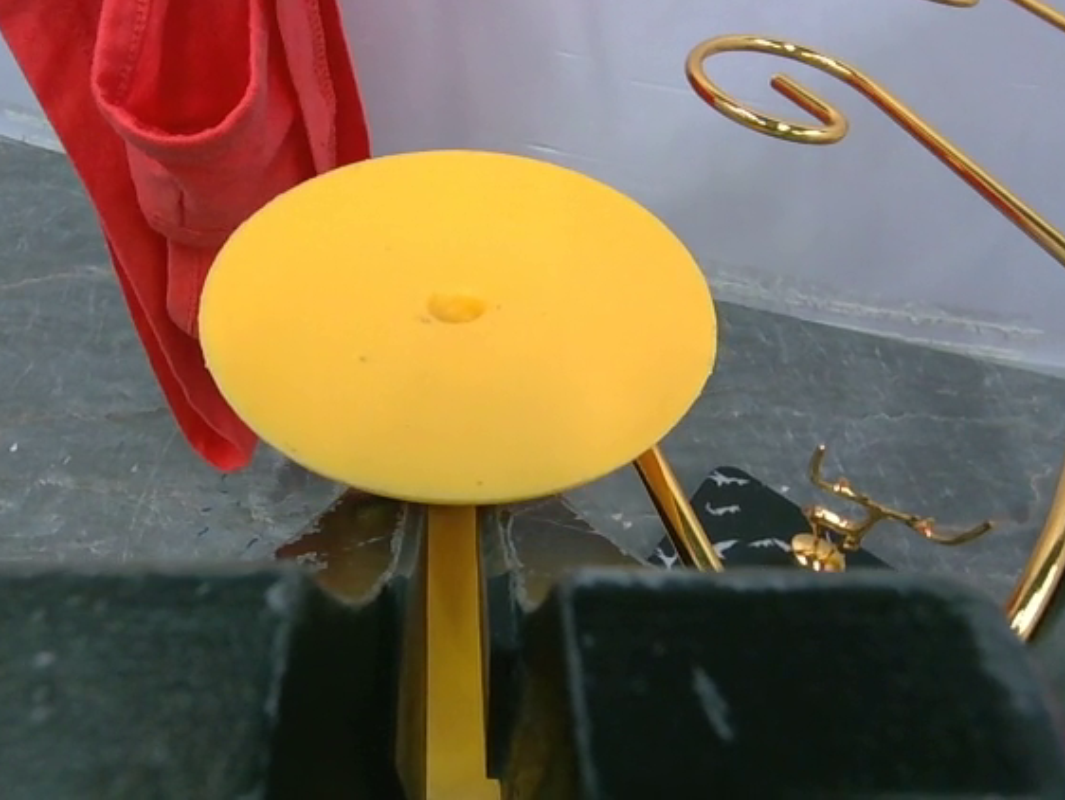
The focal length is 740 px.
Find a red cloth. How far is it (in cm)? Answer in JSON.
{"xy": [167, 18], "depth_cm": 17.6}
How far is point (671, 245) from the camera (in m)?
0.118
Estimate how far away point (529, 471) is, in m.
0.092
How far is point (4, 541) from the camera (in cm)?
38.8
